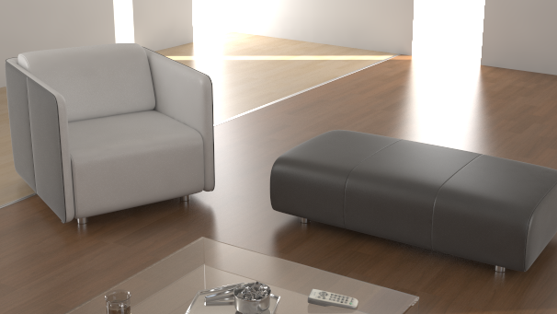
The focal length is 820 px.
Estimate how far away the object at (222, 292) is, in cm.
262.3
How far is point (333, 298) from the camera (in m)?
2.599
